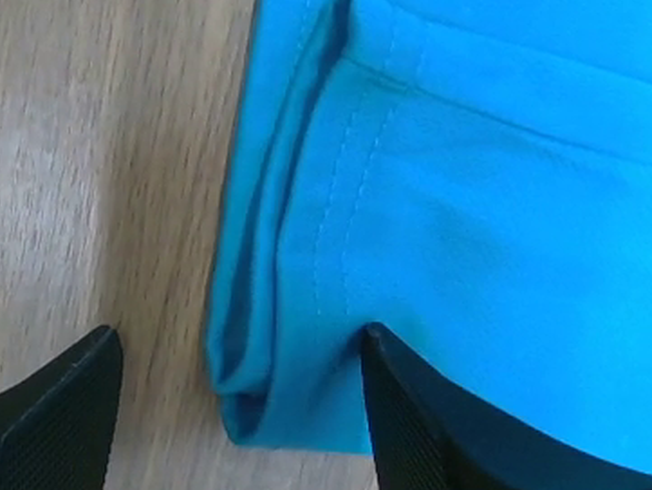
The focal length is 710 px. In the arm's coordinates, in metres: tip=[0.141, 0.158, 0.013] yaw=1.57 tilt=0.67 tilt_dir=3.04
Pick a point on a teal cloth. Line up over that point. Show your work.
Teal cloth: pixel (539, 125)
Where the gripper would land: (235, 335)
Error right in the image ~ 0.064 m
Error up in the image ~ 0.043 m
Image right, in the arm's axes = (cos(yaw), sin(yaw)) = (cos(1.57), sin(1.57)) = (0.001, 1.000)
Image up, in the arm's axes = (-sin(yaw), cos(yaw)) = (-1.000, 0.001)
Move = error right * image right + error up * image up = 0.064 * (0.001, 1.000) + 0.043 * (-1.000, 0.001) = (-0.043, 0.064) m
Goal = tip + move = (0.141, 0.158) + (-0.043, 0.064) = (0.098, 0.222) m
Distance to move = sqrt((-0.043)**2 + 0.064**2) = 0.077 m
Already lined up (within 0.02 m)? 0.077 >= 0.02, so no
